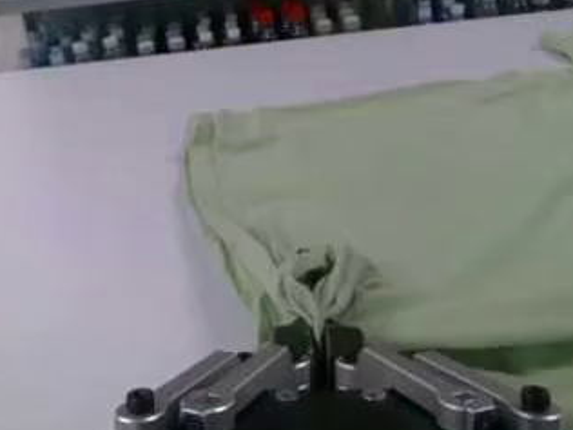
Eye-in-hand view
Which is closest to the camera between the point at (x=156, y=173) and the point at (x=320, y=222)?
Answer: It's the point at (x=320, y=222).
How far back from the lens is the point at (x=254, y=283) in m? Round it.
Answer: Roughly 0.30 m from the viewpoint.
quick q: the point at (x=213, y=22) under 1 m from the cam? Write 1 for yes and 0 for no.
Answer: 0
